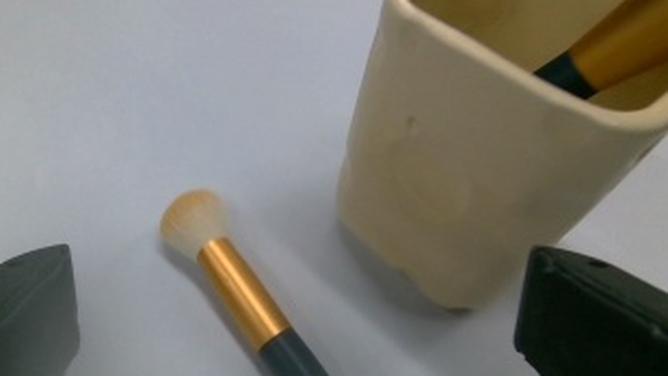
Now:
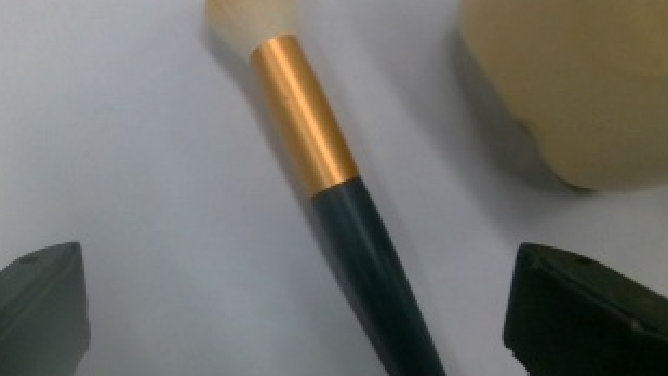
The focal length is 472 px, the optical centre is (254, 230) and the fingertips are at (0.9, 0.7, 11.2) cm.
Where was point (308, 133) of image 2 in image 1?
[247, 301]
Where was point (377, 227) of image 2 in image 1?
[311, 361]
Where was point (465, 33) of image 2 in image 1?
[344, 219]
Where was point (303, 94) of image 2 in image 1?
[239, 275]
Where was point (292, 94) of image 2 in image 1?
[231, 276]
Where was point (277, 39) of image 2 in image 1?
[215, 241]
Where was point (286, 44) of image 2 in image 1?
[221, 243]
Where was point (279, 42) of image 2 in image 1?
[216, 242]
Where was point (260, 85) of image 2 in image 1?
[206, 275]
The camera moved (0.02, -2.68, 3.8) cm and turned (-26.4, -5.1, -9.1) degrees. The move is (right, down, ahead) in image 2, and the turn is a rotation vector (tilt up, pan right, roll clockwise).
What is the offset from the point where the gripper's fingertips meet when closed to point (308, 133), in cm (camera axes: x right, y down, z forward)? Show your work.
Match in image 1: (247, 301)
Lens distortion: small
With the camera's turn undone = (247, 301) rotated by (26.4, 5.1, 9.1) degrees = (297, 80)
Shift in y = 80 - 133 = -53 px
Pixels from centre = 80 - 230 = -150 px
Depth = (focal length · move down - pixels from centre · move ahead) / shift = (472 · (-2.68) - (-150) · 3.8) / (-53) = (-1264.96 - (-570)) / (-53) = -694.96 / (-53) = 13.1 cm
Right of the camera = (x - centre x) · depth / focal length = (308 - 254) · 13.1 / 472 = 1.5 cm
Down from the camera = (y - centre y) · depth / focal length = (133 - 230) · 13.1 / 472 = -2.7 cm
From the fingertips = (right, down, depth) - fingertips = (1.5, -2.7, 13.1) - (0.9, 0.7, 11.2) = (0.6, -3.4, 1.9) cm
Is that point where the fingertips would close? no
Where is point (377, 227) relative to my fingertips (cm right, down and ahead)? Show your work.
Match in image 1: (311, 361)
Lens distortion: small
With the camera's turn undone = (311, 361) rotated by (26.4, 5.1, 9.1) degrees = (349, 151)
Shift in y = 151 - 227 = -76 px
Pixels from centre = 151 - 230 = -79 px
Depth = (focal length · move down - pixels from centre · move ahead) / shift = (472 · (-2.68) - (-79) · 3.8) / (-76) = (-1264.96 - (-300.2)) / (-76) = -964.76 / (-76) = 12.7 cm
Right of the camera = (x - centre x) · depth / focal length = (377 - 254) · 12.7 / 472 = 3.3 cm
Down from the camera = (y - centre y) · depth / focal length = (227 - 230) · 12.7 / 472 = -0.1 cm
From the fingertips = (right, down, depth) - fingertips = (3.3, -0.1, 12.7) - (0.9, 0.7, 11.2) = (2.4, -0.8, 1.5) cm
Is that point where the fingertips would close? no
